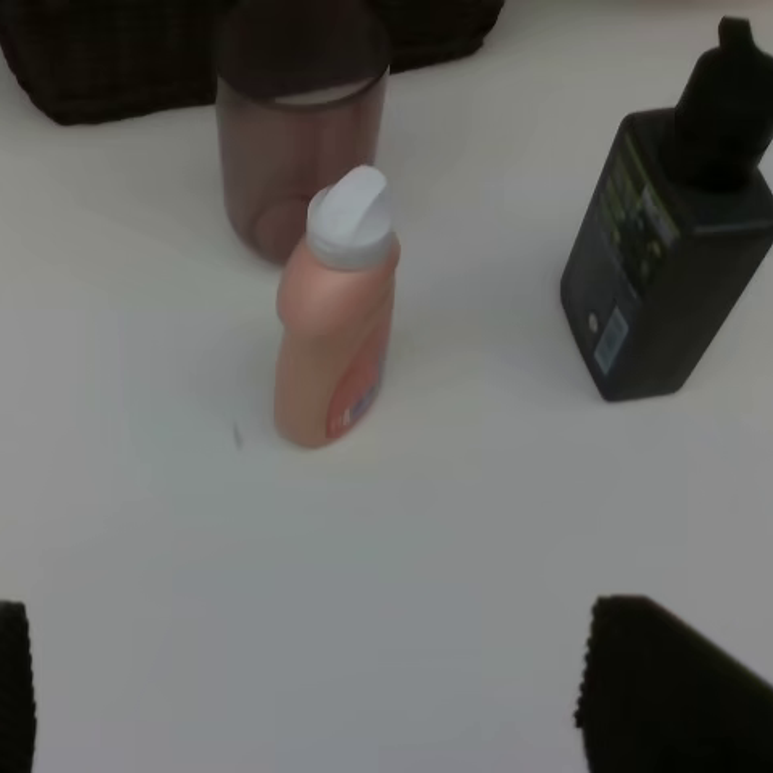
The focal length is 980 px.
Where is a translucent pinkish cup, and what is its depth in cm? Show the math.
Location: (301, 63)
Endpoints: (219, 132), (377, 132)
Span in the image = 377 - 219 = 158 px
Physical span ~ 6.3 cm
Depth = focal length * physical span / span in the image = 980 * 6.3 / 158 = 39.1 cm
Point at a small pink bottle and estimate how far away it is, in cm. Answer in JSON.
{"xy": [337, 277], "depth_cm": 31.7}
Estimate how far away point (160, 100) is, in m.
0.495
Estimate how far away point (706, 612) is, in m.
0.371
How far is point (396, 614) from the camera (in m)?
0.365
